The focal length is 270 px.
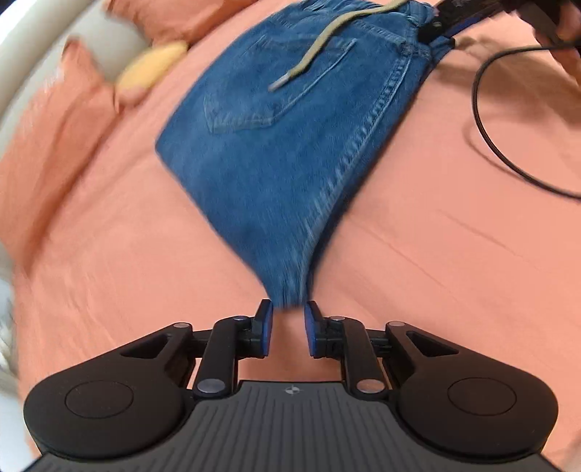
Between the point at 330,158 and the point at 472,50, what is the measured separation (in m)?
0.203

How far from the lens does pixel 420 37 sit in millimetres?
163

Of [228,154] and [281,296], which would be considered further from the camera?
[228,154]

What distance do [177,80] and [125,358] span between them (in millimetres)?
580

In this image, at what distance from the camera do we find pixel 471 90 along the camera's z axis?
0.518 feet

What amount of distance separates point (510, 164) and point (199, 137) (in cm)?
26.4

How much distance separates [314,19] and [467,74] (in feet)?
0.581

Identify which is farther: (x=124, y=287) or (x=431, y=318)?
(x=124, y=287)

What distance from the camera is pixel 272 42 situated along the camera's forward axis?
0.240 metres

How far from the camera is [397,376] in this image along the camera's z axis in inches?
3.03

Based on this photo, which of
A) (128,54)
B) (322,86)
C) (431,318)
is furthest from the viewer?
(128,54)

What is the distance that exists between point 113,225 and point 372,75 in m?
0.369

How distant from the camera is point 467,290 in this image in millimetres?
119

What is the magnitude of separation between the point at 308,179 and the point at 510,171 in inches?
5.43

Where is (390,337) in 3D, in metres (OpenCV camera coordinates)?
(0.035, 0.034, 0.088)

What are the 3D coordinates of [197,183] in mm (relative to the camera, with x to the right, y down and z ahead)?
(-86, -53, 228)

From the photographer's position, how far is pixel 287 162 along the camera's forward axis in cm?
18.3

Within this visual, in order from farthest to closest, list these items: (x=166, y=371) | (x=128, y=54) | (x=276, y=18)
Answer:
(x=128, y=54) > (x=276, y=18) > (x=166, y=371)

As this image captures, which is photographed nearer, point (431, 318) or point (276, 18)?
point (431, 318)

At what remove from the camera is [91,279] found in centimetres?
30.9

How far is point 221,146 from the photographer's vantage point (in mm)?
219

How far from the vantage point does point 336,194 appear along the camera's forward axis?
16.3cm

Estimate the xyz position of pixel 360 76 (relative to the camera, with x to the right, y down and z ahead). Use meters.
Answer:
(0.053, -0.131, 0.179)
